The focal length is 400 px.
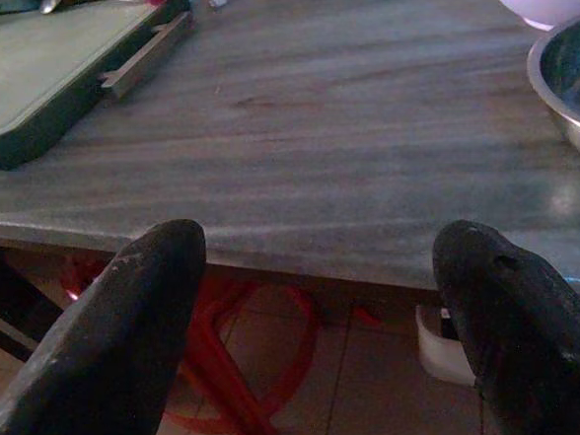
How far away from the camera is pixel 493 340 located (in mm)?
72

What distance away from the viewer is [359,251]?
15.2 cm

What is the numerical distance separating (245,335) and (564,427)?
837 mm

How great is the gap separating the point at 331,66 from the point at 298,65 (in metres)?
0.024

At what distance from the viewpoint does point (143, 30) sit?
34.8 cm

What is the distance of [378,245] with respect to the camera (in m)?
0.152

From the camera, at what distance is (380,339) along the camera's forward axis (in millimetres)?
825

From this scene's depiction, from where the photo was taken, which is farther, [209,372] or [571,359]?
[209,372]

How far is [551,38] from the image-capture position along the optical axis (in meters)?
0.175

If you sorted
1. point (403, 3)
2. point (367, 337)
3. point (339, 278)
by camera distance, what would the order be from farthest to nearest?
point (367, 337) > point (403, 3) > point (339, 278)

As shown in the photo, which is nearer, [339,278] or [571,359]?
[571,359]

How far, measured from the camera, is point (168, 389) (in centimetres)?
7.8

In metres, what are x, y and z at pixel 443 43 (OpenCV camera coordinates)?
(0.093, -0.106, 0.243)

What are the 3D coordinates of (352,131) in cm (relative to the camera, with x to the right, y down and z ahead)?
(3.1, -4.3, 20.2)

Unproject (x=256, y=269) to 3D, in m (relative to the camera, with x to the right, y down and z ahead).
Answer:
(-0.014, 0.022, 0.167)

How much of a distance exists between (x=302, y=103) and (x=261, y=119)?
0.025m

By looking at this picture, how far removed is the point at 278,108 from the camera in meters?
0.233

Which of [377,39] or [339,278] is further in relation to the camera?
[377,39]

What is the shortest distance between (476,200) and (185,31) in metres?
0.305

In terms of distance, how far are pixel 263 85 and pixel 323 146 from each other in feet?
0.265

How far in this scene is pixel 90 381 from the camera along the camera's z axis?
0.055m

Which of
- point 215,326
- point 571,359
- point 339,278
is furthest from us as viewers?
point 215,326

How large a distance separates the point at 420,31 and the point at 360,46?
40mm
